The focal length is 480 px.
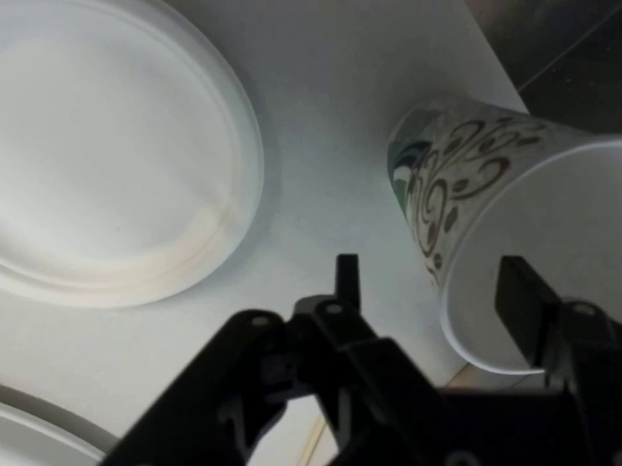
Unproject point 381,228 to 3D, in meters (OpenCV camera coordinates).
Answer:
(0.039, -0.003, 0.261)

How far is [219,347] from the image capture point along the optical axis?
10.8 centimetres

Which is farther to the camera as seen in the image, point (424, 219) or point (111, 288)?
point (111, 288)

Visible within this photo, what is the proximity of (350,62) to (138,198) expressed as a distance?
0.12m

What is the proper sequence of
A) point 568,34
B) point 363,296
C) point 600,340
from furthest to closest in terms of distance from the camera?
1. point 568,34
2. point 363,296
3. point 600,340

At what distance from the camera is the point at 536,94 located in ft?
1.38

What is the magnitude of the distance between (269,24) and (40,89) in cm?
9.8

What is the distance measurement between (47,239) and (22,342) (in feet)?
0.23

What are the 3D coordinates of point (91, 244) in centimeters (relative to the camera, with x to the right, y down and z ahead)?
(-10.6, 0.6, 23.9)

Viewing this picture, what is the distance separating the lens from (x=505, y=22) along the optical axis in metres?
0.39

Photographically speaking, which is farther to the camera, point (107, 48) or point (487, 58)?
point (487, 58)

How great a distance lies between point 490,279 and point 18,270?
210 millimetres

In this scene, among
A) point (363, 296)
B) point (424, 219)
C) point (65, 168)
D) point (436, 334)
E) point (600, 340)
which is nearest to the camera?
point (600, 340)

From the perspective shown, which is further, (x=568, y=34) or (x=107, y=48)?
(x=568, y=34)

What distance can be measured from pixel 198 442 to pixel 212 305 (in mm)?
191

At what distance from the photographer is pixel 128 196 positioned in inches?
9.10

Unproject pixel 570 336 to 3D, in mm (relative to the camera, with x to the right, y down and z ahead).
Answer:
(60, 24, 107)

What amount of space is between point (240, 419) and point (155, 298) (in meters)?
0.16

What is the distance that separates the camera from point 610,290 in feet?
0.53

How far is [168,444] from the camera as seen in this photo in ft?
0.27

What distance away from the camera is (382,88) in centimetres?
22.3

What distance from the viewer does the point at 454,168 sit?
0.507ft

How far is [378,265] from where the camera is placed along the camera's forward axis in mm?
273
